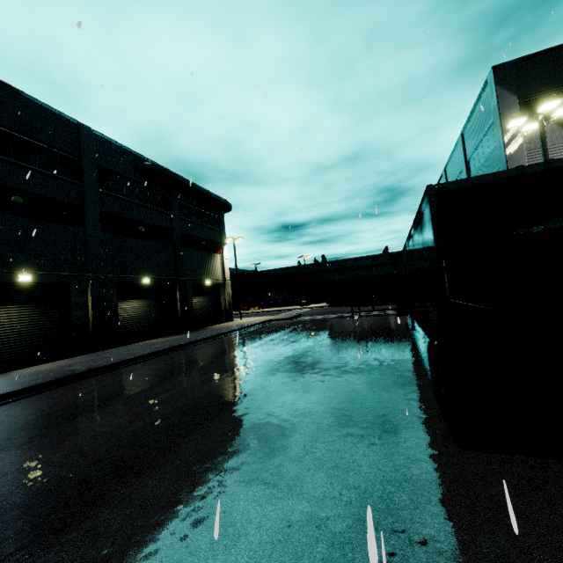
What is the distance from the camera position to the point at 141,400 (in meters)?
8.03

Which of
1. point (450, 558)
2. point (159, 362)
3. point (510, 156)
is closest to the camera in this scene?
point (450, 558)

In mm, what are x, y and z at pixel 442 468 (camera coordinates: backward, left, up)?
(-3826, -2182, -2541)

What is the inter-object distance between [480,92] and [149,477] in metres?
27.1

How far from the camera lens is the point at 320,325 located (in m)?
22.5

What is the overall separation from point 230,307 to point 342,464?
97.7ft

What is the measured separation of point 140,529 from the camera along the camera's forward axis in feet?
10.8

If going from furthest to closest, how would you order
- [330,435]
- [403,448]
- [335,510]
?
1. [330,435]
2. [403,448]
3. [335,510]

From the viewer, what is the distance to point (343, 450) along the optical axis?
448cm

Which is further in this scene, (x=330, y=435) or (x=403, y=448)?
(x=330, y=435)

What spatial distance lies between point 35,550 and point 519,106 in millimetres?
25789

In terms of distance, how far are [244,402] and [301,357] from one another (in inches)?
187

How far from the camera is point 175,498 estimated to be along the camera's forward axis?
12.4 feet

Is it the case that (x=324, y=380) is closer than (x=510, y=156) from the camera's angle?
Yes

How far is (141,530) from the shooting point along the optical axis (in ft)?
10.7

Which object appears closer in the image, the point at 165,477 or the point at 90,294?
the point at 165,477

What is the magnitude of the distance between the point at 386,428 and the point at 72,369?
13659mm

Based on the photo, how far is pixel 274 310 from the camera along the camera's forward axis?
53000mm

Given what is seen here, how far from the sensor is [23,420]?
292 inches

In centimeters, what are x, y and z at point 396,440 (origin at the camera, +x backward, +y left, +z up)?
(-464, -189, -262)

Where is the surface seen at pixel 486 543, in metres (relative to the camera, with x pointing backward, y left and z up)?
(-2.69, -1.95, -2.50)

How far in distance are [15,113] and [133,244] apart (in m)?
9.38

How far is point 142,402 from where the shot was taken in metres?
7.87
